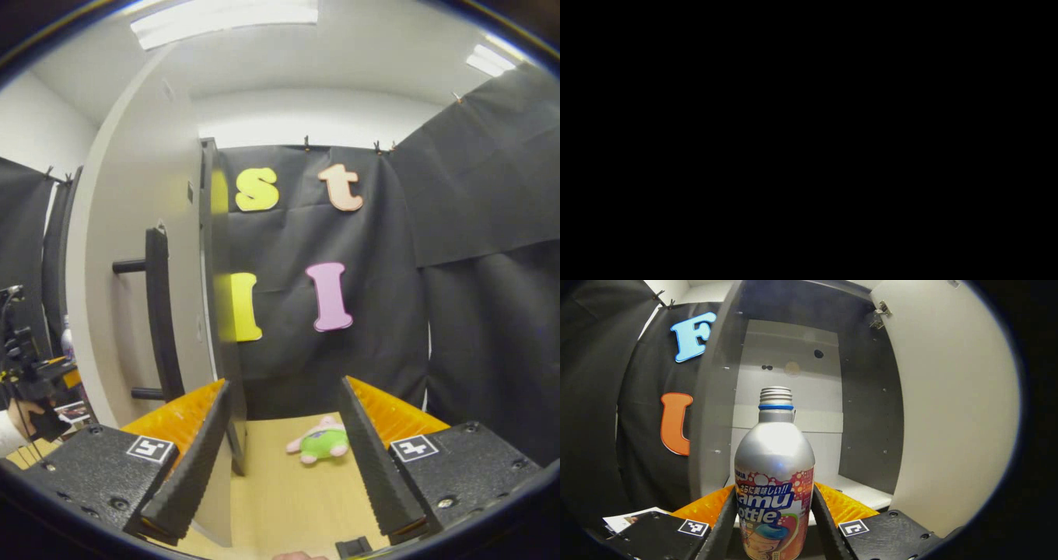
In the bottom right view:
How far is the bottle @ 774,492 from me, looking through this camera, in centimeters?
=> 9.6 cm.
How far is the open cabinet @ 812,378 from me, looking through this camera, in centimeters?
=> 54.5 cm.
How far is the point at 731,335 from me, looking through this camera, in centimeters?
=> 26.6 cm.
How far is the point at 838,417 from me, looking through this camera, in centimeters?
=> 55.0 cm.
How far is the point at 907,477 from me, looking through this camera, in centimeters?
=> 27.2 cm.
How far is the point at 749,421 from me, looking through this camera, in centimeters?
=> 44.3 cm.
